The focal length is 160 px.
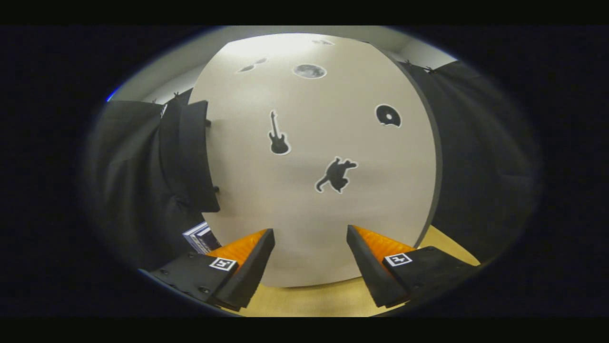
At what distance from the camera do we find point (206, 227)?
0.43 metres

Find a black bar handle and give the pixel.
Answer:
(192, 157)

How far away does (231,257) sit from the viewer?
89mm

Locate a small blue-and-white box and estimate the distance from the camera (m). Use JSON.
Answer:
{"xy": [200, 237], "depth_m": 0.364}

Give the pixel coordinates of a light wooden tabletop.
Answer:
(324, 297)

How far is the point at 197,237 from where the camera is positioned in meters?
0.36

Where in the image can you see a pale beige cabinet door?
(314,215)
